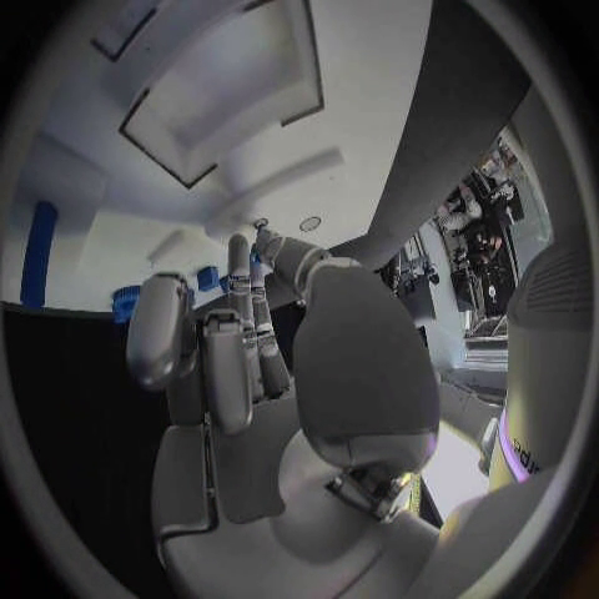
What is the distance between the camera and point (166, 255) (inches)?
That's 4.7 in.
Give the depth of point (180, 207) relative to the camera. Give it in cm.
It's roughly 8.8 cm from the lens.
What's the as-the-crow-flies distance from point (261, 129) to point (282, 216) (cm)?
~7.7 cm
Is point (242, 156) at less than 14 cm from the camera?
yes
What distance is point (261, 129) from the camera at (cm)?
About 5.4 cm.
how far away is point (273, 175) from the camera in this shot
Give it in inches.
Its depth is about 3.8 in.
